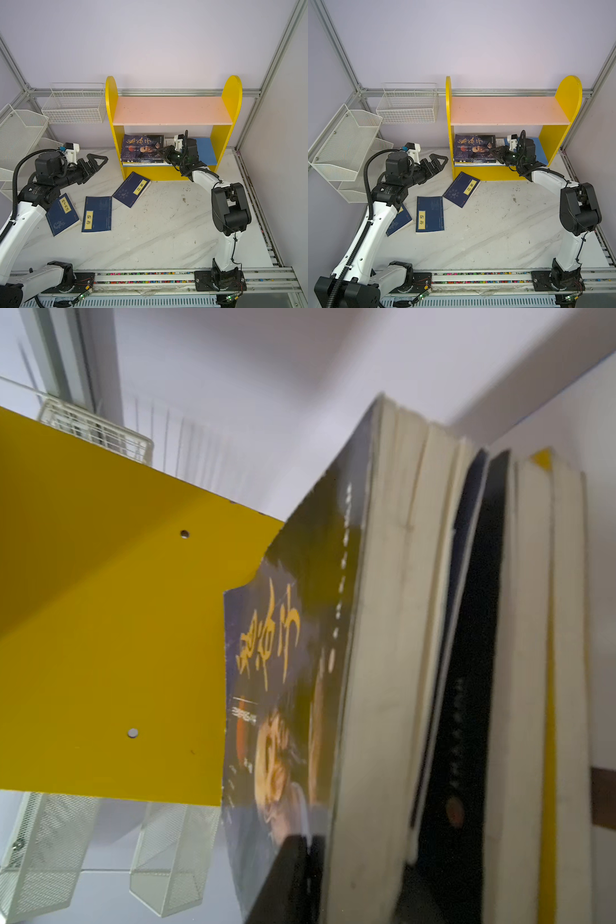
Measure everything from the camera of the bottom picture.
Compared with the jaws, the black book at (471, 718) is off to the right.
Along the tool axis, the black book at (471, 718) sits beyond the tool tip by 1.1cm.
